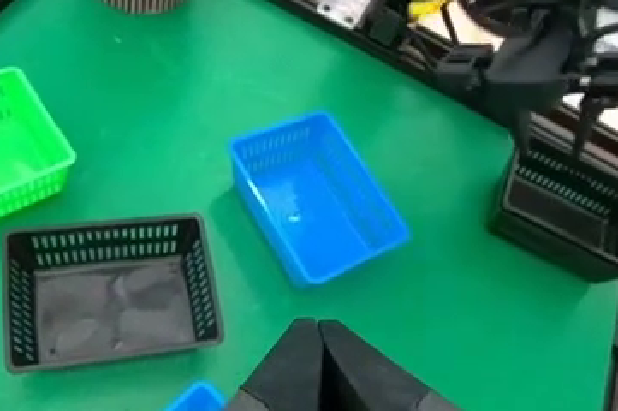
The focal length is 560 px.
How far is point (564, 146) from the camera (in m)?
0.666
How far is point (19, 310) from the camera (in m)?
0.410
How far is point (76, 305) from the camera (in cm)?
45.5
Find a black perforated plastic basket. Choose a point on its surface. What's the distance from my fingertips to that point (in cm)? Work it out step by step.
Where the fingertips would meet: at (318, 341), depth ≈ 11.0 cm
Black perforated plastic basket: at (108, 281), depth ≈ 47.0 cm
Forward = object depth - fingertip depth = 47.0 - 11.0 = 36.0 cm
Right of the fingertips ≈ -14.4 cm
Down from the fingertips ≈ 1.3 cm
Total distance = √(forward² + right² + down²) = √(36.0² + (-14.4)² + 1.3²) = 38.8 cm
